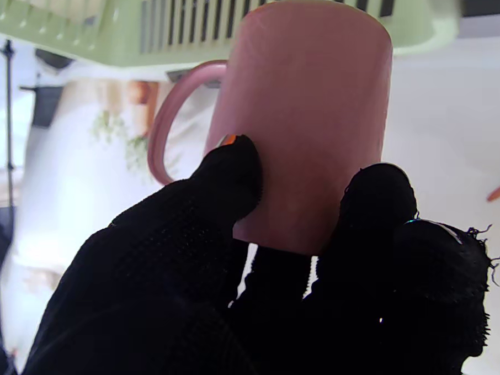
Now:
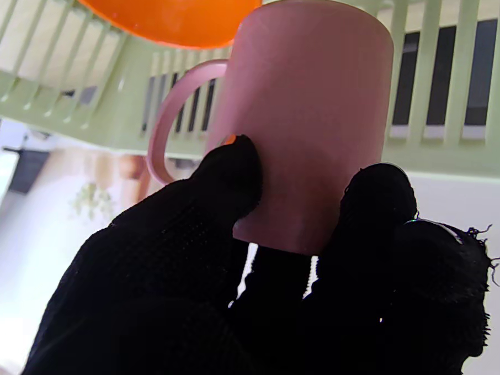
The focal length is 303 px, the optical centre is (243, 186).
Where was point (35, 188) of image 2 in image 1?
[55, 121]
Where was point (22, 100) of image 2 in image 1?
[38, 25]
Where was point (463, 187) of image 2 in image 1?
[417, 79]
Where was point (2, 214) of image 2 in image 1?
[30, 149]
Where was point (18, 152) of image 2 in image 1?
[34, 89]
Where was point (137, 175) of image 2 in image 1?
[145, 100]
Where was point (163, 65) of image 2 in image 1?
out of view
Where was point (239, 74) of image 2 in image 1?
moved
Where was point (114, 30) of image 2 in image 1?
out of view
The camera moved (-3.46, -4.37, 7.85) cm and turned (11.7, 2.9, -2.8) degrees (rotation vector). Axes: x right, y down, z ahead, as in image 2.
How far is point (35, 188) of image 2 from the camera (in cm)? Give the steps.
In image 1: (55, 121)
Lens distortion: small
With the camera's turn undone = (55, 121) rotated by (-11.7, -2.9, 2.8) degrees = (40, 173)
Disparity in y = 173 - 188 = -15 px
Pixels from centre = 173 - 186 = -13 px
Depth = (focal length · move down - pixels from centre · move ahead) / disparity = (303 · (-4.37) - (-13) · 7.85) / (-15) = (-1324.11 - (-102.05)) / (-15) = -1222.06 / (-15) = 81.5 cm
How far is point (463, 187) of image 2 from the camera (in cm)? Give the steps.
In image 1: (417, 79)
Lens distortion: small
With the camera's turn undone = (417, 79) rotated by (-11.7, -2.9, 2.8) degrees = (393, 154)
Disparity in x = 393 - 463 = -70 px
Pixels from centre = 393 - 243 = 150 px
Depth = (focal length · move right - pixels from centre · move ahead) / disparity = (303 · (-3.46) - 150 · 7.85) / (-70) = (-1048.38 - 1177.5) / (-70) = -2225.88 / (-70) = 31.8 cm
